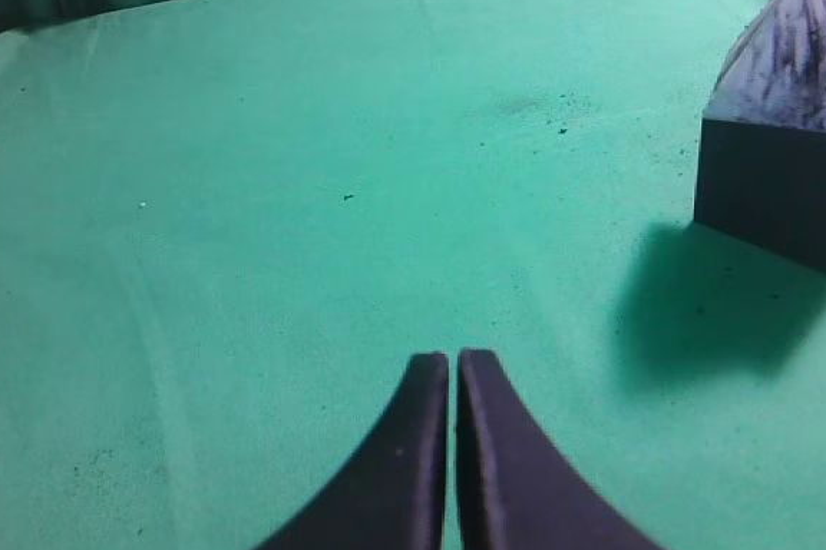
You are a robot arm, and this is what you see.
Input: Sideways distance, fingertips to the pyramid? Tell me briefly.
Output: Estimate: 13.3 centimetres right.
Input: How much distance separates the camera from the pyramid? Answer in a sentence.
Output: I'd estimate 27.0 centimetres.
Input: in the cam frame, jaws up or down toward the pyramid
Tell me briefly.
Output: Up, as the camera sees it.
